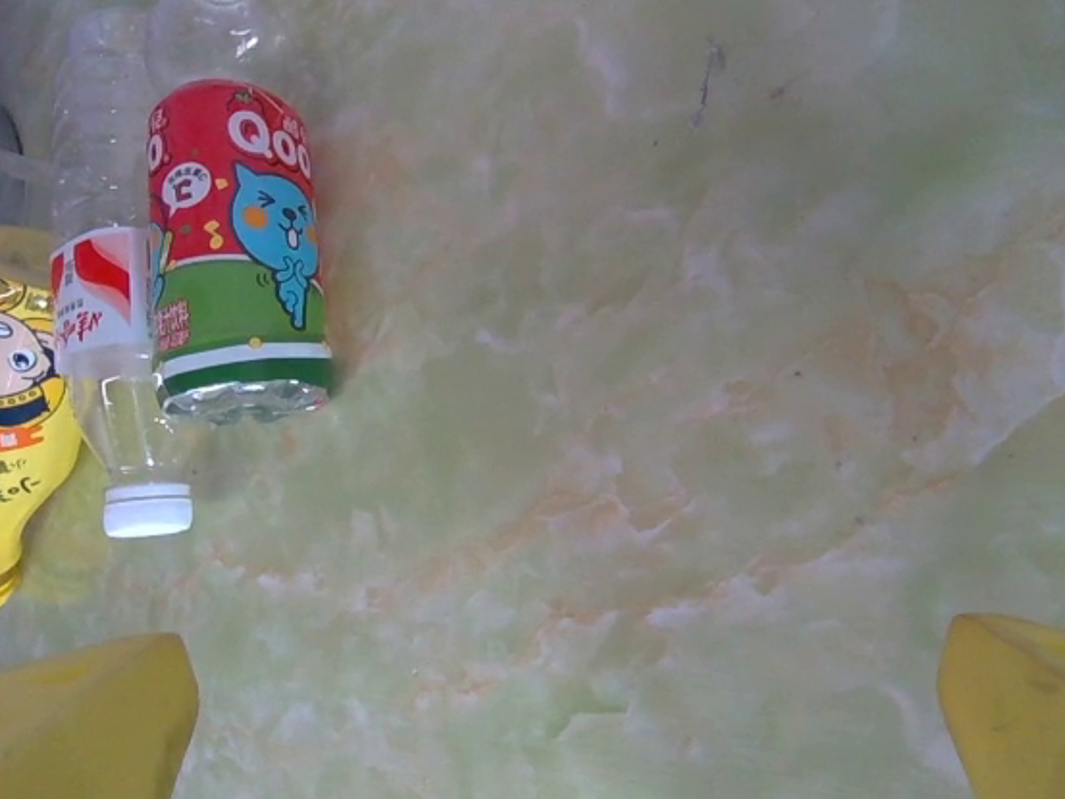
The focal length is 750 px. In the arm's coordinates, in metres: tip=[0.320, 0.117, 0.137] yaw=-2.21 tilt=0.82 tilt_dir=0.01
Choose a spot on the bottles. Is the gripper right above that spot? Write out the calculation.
Bottles: at (237, 251)
Spot straight below the gripper: (823, 575)
Offset right in the picture ≈ -0.176 m
Offset up in the picture ≈ 0.111 m
Picture right, in the arm's axes = (cos(yaw), sin(yaw)) = (cos(-2.21), sin(-2.21)) = (-0.597, -0.803)
Picture up, in the arm's axes = (-sin(yaw), cos(yaw)) = (0.803, -0.597)
Move = offset right · picture right + offset up · picture up = -0.176 · (-0.597, -0.803) + 0.111 · (0.803, -0.597) = (0.194, 0.075) m
Goal = tip + move = (0.320, 0.117) + (0.194, 0.075) = (0.514, 0.192) m
Length of the move = √(0.194² + 0.075²) = 0.208 m
Lined up (within 0.02 m)? 0.208 ≥ 0.02, so no
